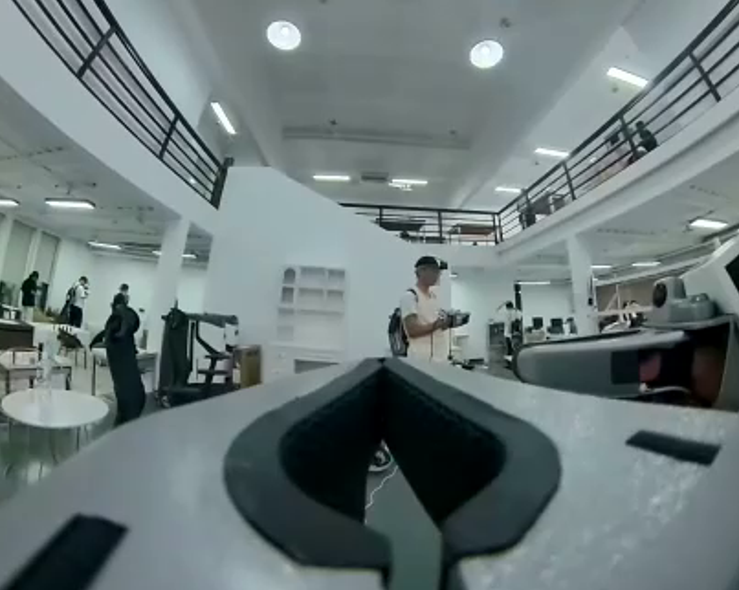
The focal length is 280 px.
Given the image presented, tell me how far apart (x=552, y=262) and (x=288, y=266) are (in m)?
5.732

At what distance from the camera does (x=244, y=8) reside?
258.8 centimetres

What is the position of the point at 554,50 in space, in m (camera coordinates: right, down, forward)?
(3.200, -3.923, 2.920)

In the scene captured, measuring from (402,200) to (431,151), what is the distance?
226.5 cm

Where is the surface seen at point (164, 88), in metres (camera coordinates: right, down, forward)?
(-2.714, -2.465, 2.424)

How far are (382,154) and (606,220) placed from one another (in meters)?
5.623

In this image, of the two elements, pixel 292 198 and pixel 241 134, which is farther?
pixel 241 134

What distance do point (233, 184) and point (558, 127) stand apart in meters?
7.004

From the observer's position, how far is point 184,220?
323.1 cm

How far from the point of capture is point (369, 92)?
4.626m

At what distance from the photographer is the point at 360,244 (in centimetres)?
413.0

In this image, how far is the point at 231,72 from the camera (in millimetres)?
3427

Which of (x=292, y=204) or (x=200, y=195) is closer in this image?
(x=200, y=195)

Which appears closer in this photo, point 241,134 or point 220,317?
point 220,317

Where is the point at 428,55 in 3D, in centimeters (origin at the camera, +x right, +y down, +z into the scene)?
(103.5, -408.3, 357.8)

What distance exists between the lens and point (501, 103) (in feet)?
14.694

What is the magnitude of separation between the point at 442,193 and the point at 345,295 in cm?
627.8

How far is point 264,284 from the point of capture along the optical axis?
155.57 inches

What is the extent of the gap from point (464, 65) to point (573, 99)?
8.156 ft

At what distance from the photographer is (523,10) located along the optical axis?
2.372m

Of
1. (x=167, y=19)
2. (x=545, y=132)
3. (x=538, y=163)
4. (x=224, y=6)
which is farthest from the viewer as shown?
(x=538, y=163)

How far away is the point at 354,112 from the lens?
524.3 cm

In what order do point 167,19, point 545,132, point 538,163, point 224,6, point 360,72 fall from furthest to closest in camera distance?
1. point 538,163
2. point 545,132
3. point 360,72
4. point 224,6
5. point 167,19
